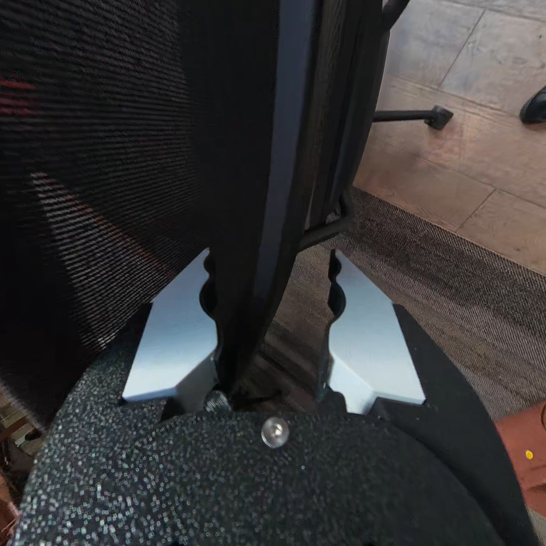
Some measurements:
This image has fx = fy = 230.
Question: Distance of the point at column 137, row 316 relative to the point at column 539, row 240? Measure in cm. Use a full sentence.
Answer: In the real scene, the point at column 539, row 240 and the point at column 137, row 316 are separated by 108.0 cm, point to point.

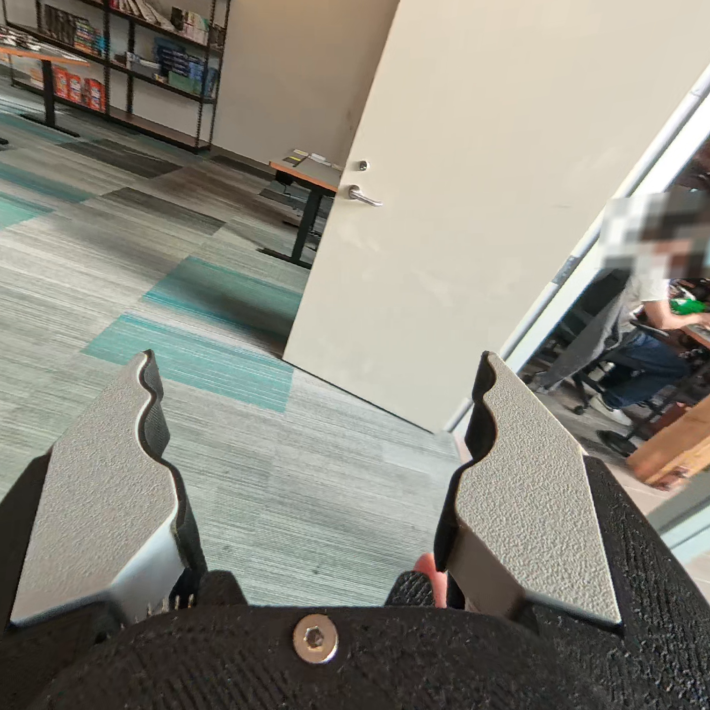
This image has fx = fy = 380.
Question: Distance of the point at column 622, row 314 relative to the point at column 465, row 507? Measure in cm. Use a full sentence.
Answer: In the real scene, the point at column 465, row 507 and the point at column 622, row 314 are separated by 297.8 cm, point to point.

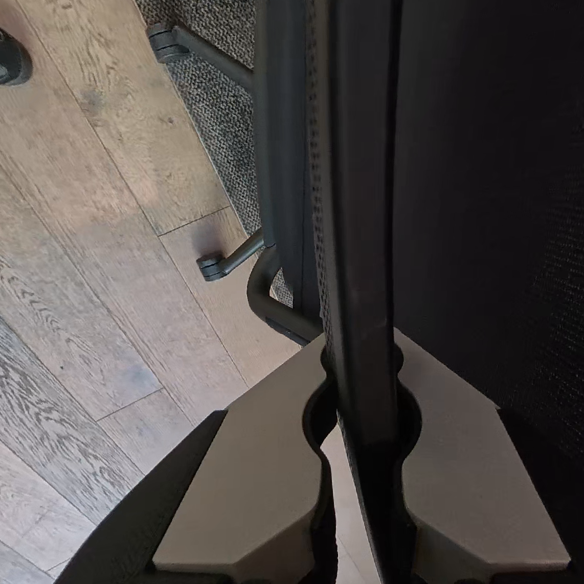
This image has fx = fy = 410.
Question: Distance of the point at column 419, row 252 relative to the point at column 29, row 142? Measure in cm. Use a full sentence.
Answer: In the real scene, the point at column 29, row 142 and the point at column 419, row 252 are separated by 85.9 cm, point to point.

